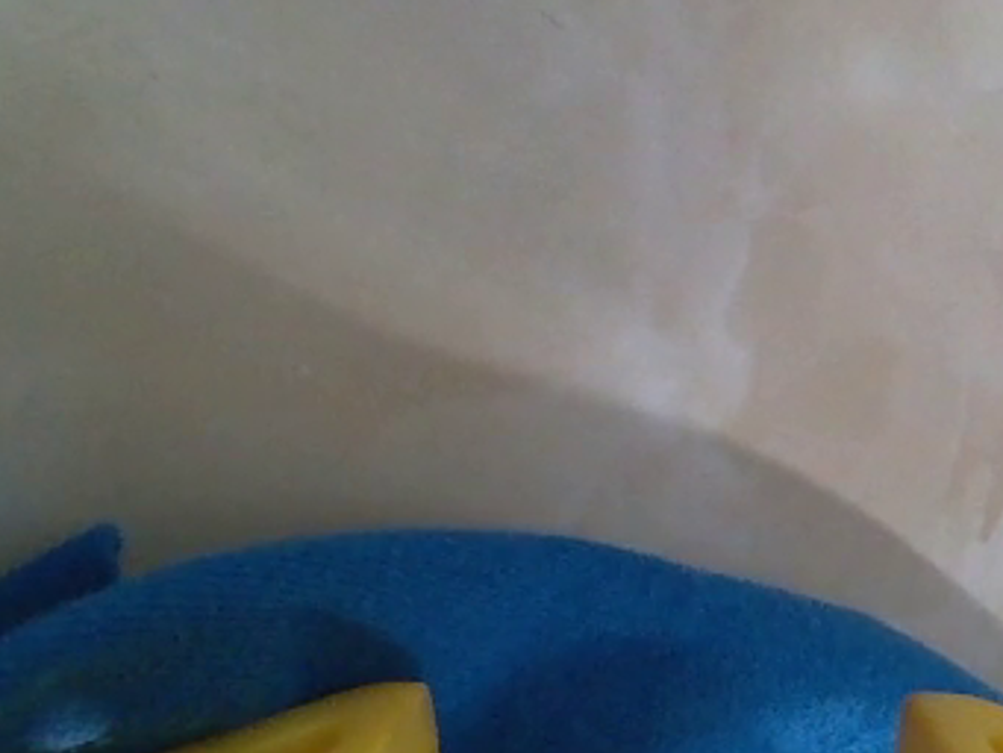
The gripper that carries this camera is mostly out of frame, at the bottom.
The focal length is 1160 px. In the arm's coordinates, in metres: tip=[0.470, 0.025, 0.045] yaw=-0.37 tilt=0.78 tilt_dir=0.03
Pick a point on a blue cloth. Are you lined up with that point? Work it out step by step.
Blue cloth: at (666, 736)
Spot straight below the gripper: (534, 672)
Error right in the image ~ 0.014 m
Error up in the image ~ -0.011 m
Image right, in the arm's axes = (cos(yaw), sin(yaw)) = (cos(-0.37), sin(-0.37)) = (0.932, -0.362)
Image up, in the arm's axes = (-sin(yaw), cos(yaw)) = (0.362, 0.932)
Move = error right * image right + error up * image up = 0.014 * (0.932, -0.362) + (-0.011) * (0.362, 0.932) = (0.009, -0.015) m
Goal = tip + move = (0.470, 0.025) + (0.009, -0.015) = (0.479, 0.010) m
Distance to move = sqrt(0.009**2 + (-0.015)**2) = 0.017 m
Lined up (within 0.02 m)? 0.017 < 0.02, so yes
